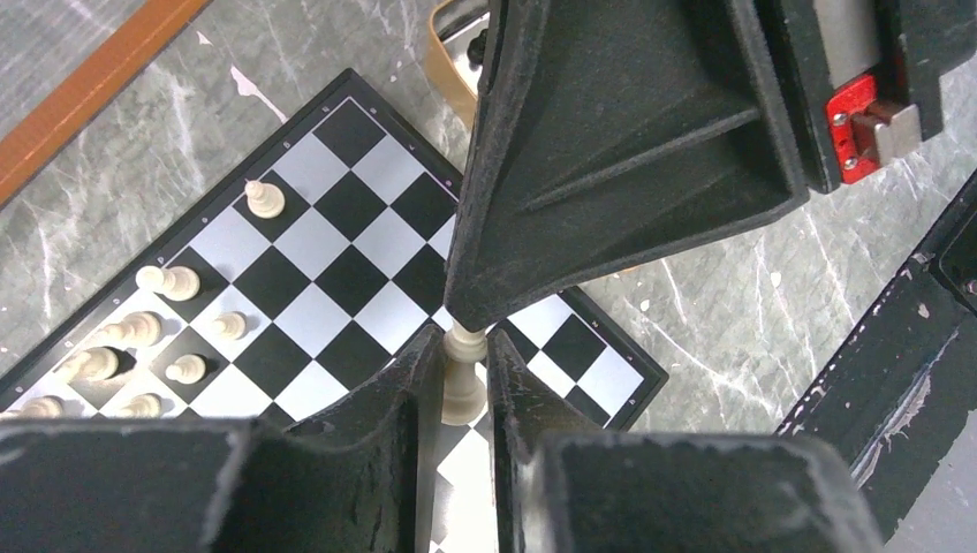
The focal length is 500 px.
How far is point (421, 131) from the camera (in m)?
0.325
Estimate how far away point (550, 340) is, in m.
0.312
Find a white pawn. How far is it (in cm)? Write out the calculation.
Position in the image: (188, 369)
Endpoints: (166, 369), (205, 369)
Size in pixels = 205 - 166 = 39 px
Physical size ~ 2.0 cm
Distance from the camera = focal length * physical size / size in pixels = 500 * 2.0 / 39 = 25.6 cm
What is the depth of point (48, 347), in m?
0.262
